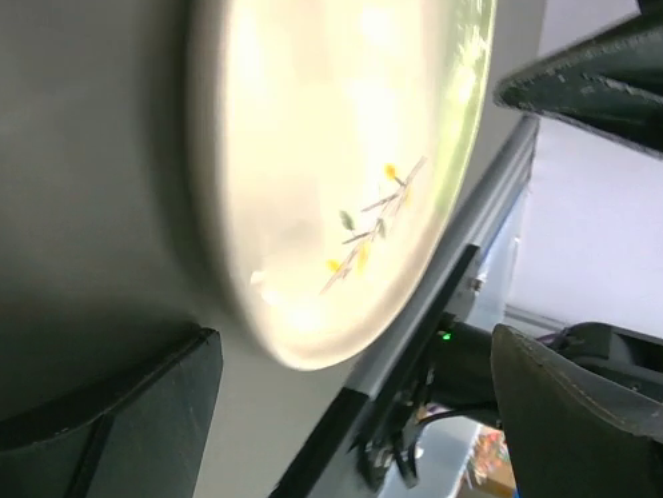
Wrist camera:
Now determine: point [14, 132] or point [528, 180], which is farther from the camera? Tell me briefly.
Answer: The more distant is point [528, 180].
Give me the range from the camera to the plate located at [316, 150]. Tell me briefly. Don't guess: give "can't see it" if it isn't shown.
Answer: I'd estimate 0.169m.
